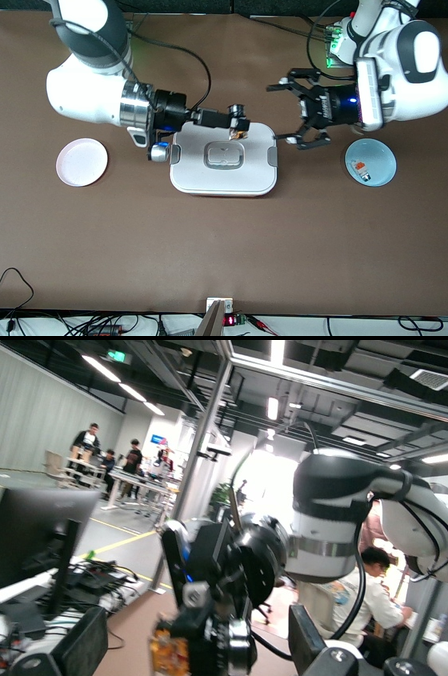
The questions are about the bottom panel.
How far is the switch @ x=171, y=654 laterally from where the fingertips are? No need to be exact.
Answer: I'd say 3 cm left.
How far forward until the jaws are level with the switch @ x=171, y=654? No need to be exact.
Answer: Roughly 7 cm ahead of the tips.
